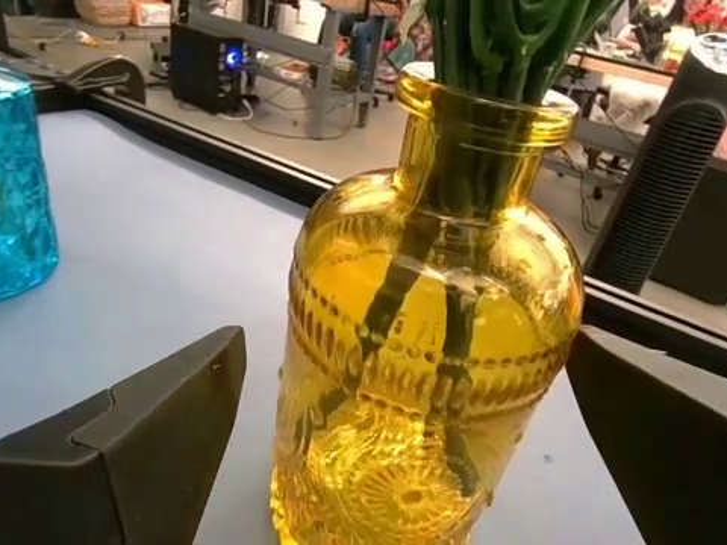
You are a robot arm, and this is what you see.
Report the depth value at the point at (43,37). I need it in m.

Roughly 3.648m from the viewpoint.

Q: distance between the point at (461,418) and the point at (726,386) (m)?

Around 0.044m.

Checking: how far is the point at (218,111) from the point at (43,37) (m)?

I'd say 1.749m.

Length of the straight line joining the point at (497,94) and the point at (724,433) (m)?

Just about 0.061m.

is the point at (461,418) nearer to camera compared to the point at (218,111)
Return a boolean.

True

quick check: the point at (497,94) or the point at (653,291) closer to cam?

The point at (497,94), by the look of it.

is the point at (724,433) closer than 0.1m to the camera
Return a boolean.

True

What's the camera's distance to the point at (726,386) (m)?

I'd say 0.076m.

